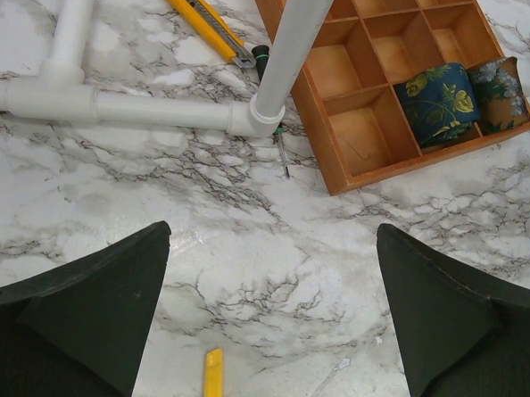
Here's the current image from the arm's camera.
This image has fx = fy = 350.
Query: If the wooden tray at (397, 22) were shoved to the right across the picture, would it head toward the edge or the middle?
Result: the edge
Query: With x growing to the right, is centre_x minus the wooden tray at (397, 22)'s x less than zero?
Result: yes
